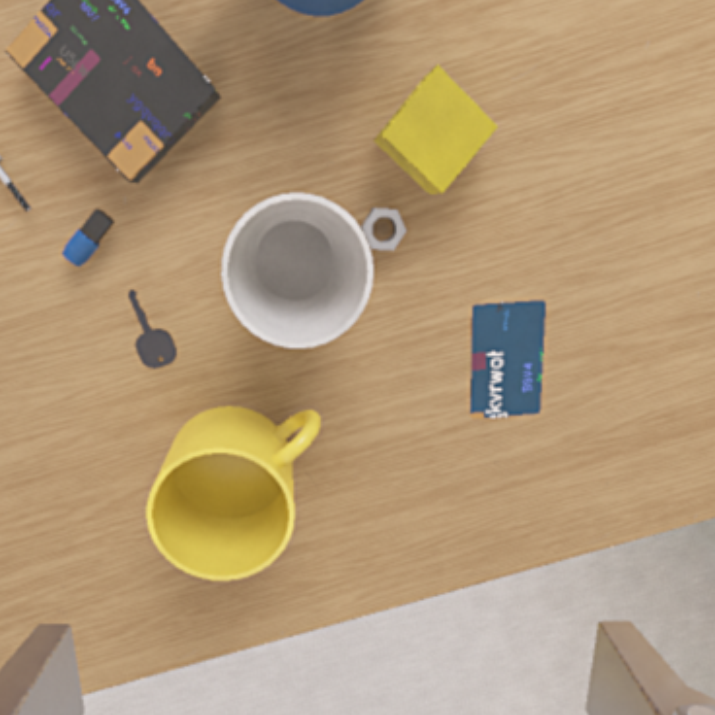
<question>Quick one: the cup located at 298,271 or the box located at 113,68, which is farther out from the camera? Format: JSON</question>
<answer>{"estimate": "cup"}</answer>
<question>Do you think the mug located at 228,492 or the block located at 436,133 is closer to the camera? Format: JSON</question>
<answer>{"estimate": "block"}</answer>
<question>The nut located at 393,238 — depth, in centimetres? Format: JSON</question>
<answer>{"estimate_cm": 45.0}</answer>
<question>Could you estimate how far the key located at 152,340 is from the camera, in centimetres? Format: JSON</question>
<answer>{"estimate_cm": 45.6}</answer>
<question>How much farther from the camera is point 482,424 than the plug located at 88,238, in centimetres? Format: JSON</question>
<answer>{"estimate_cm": 7.4}</answer>
